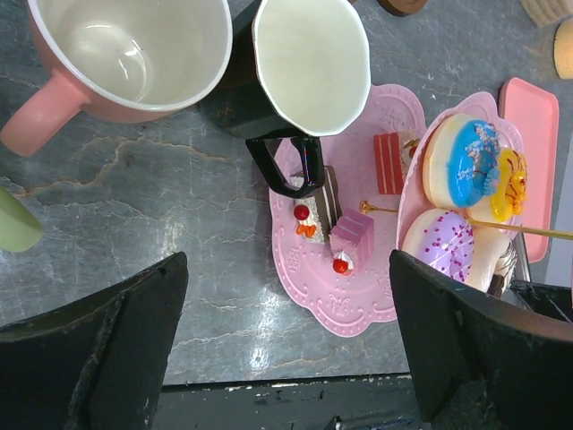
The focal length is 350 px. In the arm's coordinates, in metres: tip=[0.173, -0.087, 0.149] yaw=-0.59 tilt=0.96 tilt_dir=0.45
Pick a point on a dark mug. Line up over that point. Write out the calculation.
Dark mug: pixel (295, 82)
Going straight down, the gripper lands at: (176, 229)
Gap right in the picture ≈ 0.069 m
Gap up in the picture ≈ 0.107 m
Picture right, in the arm's axes = (cos(yaw), sin(yaw)) = (cos(-0.59), sin(-0.59)) = (0.831, -0.556)
Picture up, in the arm's axes = (-sin(yaw), cos(yaw)) = (0.556, 0.831)
Move = gap right × picture right + gap up × picture up = 0.069 × (0.831, -0.556) + 0.107 × (0.556, 0.831) = (0.117, 0.051) m
New position = tip + move = (0.173, -0.087) + (0.117, 0.051) = (0.290, -0.036) m
Length of the move = √(0.117² + 0.051²) = 0.128 m
Lined up before the move (within 0.02 m)? 0.128 ≥ 0.02, so no
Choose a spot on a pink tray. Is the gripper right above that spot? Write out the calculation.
Pink tray: pixel (351, 302)
Going straight down, the gripper lands at: (176, 229)
Gap right in the picture ≈ 0.180 m
Gap up in the picture ≈ -0.090 m
Picture right, in the arm's axes = (cos(yaw), sin(yaw)) = (cos(-0.59), sin(-0.59)) = (0.831, -0.556)
Picture up, in the arm's axes = (-sin(yaw), cos(yaw)) = (0.556, 0.831)
Move = gap right × picture right + gap up × picture up = 0.180 × (0.831, -0.556) + (-0.090) × (0.556, 0.831) = (0.100, -0.175) m
New position = tip + move = (0.173, -0.087) + (0.100, -0.175) = (0.273, -0.262) m
Length of the move = √(0.100² + (-0.175)²) = 0.202 m
Lined up (within 0.02 m)? 0.202 ≥ 0.02, so no
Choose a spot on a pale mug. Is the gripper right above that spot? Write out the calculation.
Pale mug: pixel (126, 60)
Going straight down, the gripper lands at: (176, 229)
Gap right in the picture ≈ -0.034 m
Gap up in the picture ≈ 0.115 m
Picture right, in the arm's axes = (cos(yaw), sin(yaw)) = (cos(-0.59), sin(-0.59)) = (0.831, -0.556)
Picture up, in the arm's axes = (-sin(yaw), cos(yaw)) = (0.556, 0.831)
Move = gap right × picture right + gap up × picture up = -0.034 × (0.831, -0.556) + 0.115 × (0.556, 0.831) = (0.036, 0.114) m
New position = tip + move = (0.173, -0.087) + (0.036, 0.114) = (0.209, 0.027) m
Length of the move = √(0.036² + 0.114²) = 0.120 m
Lined up (within 0.02 m)? 0.120 ≥ 0.02, so no
